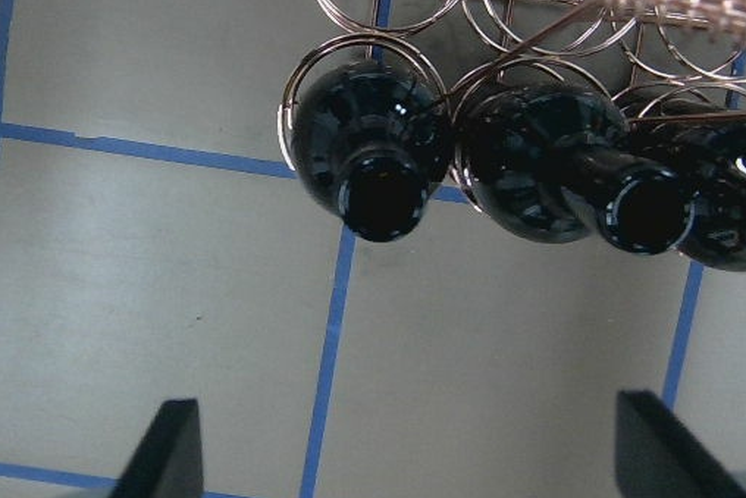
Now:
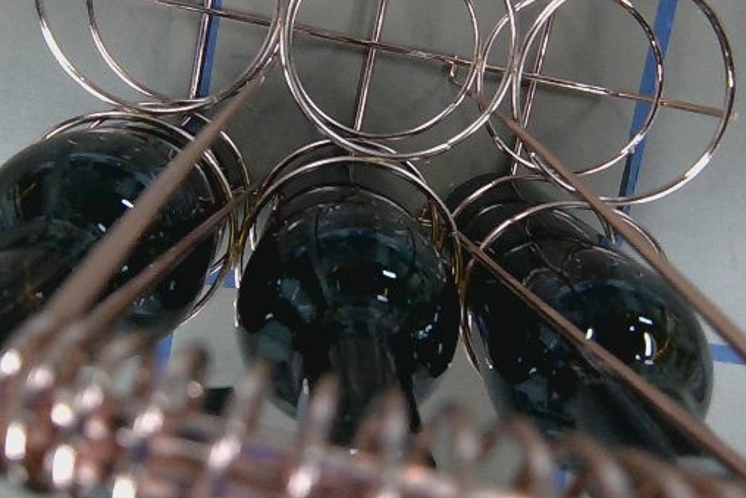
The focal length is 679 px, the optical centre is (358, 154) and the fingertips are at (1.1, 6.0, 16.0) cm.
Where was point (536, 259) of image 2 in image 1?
[678, 127]
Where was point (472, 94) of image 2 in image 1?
[607, 18]
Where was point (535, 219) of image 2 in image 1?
[675, 93]
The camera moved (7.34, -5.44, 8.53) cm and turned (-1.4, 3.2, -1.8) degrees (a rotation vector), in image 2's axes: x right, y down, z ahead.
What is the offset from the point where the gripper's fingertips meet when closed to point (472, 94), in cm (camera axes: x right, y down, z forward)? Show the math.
In image 1: (607, 18)
Lens distortion: small
Corrected for the turn = (607, 18) rotated by (1.4, -3.2, 1.8) degrees = (570, 11)
Shift in x = 570 − 472 = 98 px
Pixels from centre = 570 − 358 = 212 px
Depth = (focal length × move right − pixels from centre × move ahead) / shift = (679 × 7.34 − 212 × 8.53) / 98 = (4983.86 − 1808.36) / 98 = 3175.5 / 98 = 32.4 cm
Right of the camera = (x − centre x) × depth / focal length = (472 − 358) × 32.4 / 679 = 5.4 cm
Down from the camera = (y − centre y) × depth / focal length = (94 − 154) × 32.4 / 679 = -2.9 cm
Offset = (right, down, depth) − fingertips = (5.4, -2.9, 32.4) − (1.1, 6.0, 16.0) = (4.3, -8.9, 16.4) cm
Between the fingers? no
